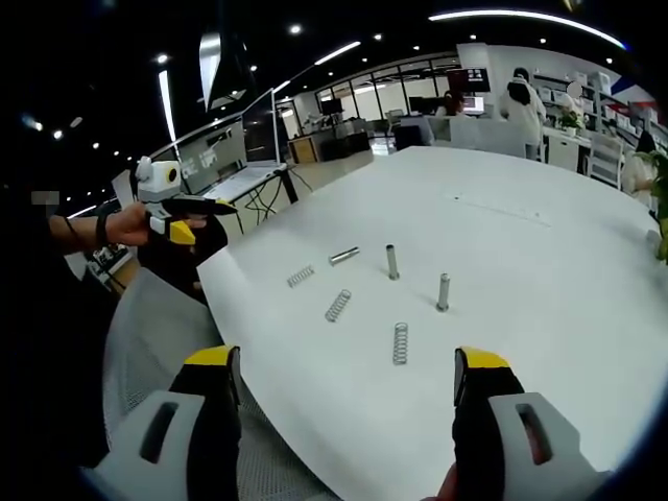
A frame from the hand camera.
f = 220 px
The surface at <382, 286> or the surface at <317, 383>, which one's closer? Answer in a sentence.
Of the surface at <317, 383> and the surface at <382, 286>, the shallower in depth is the surface at <317, 383>.
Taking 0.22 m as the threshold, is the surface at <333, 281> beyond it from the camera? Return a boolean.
true
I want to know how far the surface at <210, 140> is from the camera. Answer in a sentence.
From where the picture was taken, the surface at <210, 140> is about 4.57 m away.
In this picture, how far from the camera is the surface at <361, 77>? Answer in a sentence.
Along the camera's viewing axis, the surface at <361, 77> is 4.70 m out.
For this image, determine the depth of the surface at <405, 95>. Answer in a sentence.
The surface at <405, 95> has a depth from the camera of 4.73 m.
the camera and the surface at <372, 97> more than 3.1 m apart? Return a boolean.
true
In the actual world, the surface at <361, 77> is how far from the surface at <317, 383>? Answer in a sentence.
The estimated distance from the surface at <317, 383> to the surface at <361, 77> is 6.81 m.
